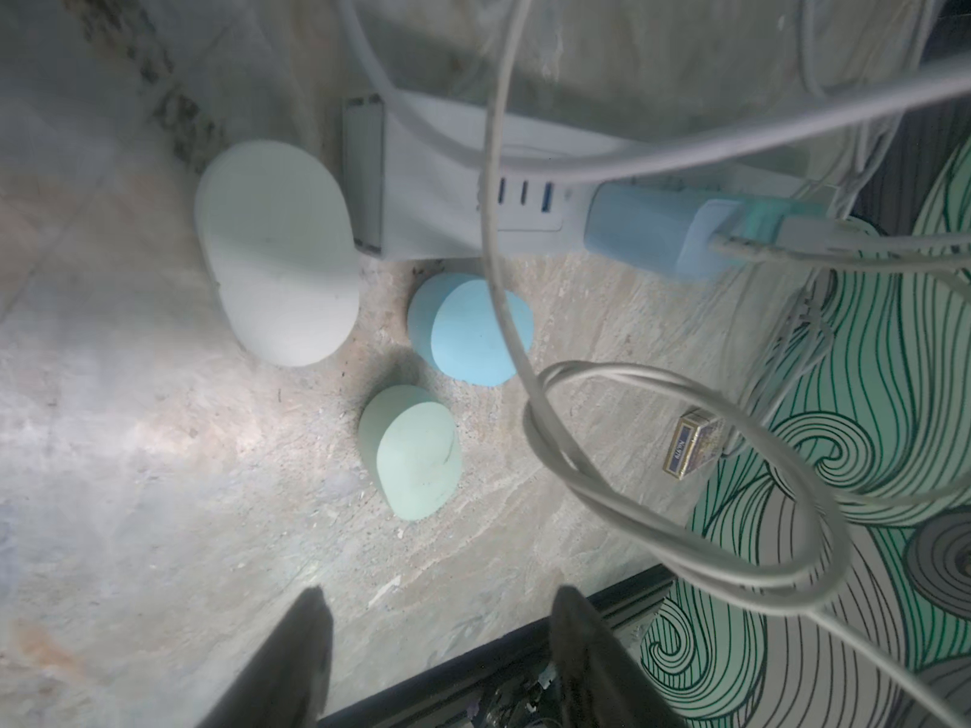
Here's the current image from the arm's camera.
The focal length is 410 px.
In the tool frame, the white case at pixel (280, 253) is offset from the fingertips by 1.7 inches to the left, 2.5 inches up and 2.1 inches forward.
Projected onto the approach axis, the distance from the fingertips to the green case at pixel (413, 453) comes to 3.0 inches.
The sideways and vertical offset from the gripper's axis to the blue case at pixel (474, 335) is 0.6 inches to the right and 1.0 inches up.
Measured left/right from the fingertips, the green case at pixel (413, 453) sits 0.4 inches to the left.
The approach-axis offset between the TCP and the strip is 3.0 inches.
In the camera picture, the jaws need to travel toward the strip by going up.
